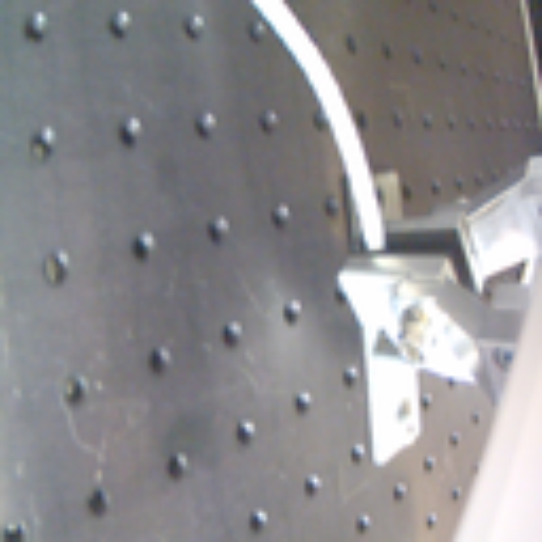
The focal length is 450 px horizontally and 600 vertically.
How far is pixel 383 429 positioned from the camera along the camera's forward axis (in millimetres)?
177

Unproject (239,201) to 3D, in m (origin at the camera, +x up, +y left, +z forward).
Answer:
(0.017, 0.009, 0.141)

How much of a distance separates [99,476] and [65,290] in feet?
0.127

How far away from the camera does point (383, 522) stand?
0.181 m

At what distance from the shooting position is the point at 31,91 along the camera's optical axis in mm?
103

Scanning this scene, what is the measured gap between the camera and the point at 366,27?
0.181 metres

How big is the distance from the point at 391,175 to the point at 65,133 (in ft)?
0.418

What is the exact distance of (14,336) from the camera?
10.0cm

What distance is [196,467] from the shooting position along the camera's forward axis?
5.09 inches

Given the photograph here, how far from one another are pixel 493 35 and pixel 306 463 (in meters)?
0.244

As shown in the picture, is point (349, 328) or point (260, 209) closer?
point (260, 209)

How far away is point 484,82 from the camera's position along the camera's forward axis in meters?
0.250

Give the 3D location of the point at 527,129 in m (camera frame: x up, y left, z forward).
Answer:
(0.081, -0.192, 0.293)

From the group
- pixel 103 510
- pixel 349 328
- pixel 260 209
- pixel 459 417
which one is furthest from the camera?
pixel 459 417

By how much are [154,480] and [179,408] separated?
0.017 metres

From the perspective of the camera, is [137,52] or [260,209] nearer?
[137,52]

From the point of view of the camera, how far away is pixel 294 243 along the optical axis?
15.4 centimetres
